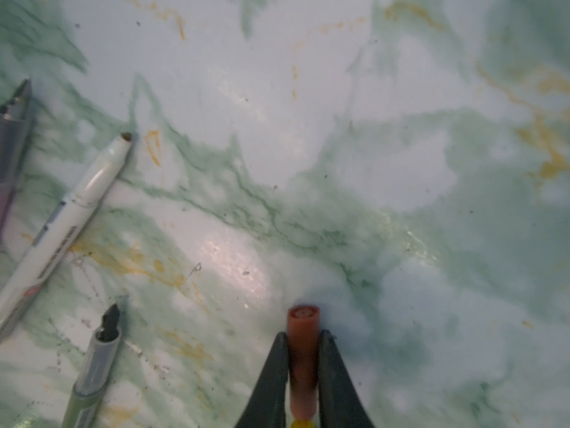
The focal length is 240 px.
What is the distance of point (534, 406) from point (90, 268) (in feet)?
0.616

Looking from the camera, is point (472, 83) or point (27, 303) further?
point (27, 303)

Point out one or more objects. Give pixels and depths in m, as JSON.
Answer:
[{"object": "brown cap", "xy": [304, 318], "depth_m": 0.083}]

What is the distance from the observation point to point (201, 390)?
114 mm

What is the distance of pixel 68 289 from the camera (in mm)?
115

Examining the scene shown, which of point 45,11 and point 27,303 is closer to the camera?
point 45,11

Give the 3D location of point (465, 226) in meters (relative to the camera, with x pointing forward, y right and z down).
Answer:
(0.077, 0.062, 0.004)

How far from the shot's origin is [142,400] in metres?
0.122

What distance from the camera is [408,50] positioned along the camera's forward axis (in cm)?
6.9

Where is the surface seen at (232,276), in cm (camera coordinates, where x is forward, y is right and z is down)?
(9.8, -2.1, 2.3)

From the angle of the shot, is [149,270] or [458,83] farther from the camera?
[149,270]

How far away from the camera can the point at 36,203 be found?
0.107m

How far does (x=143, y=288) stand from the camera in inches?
4.22

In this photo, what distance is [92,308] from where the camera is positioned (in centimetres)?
11.5

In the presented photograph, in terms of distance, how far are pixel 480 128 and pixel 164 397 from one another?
16.6 centimetres

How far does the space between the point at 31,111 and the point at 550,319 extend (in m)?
0.205

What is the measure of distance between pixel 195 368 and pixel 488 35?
0.159 meters

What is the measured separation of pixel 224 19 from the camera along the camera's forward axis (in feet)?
0.253
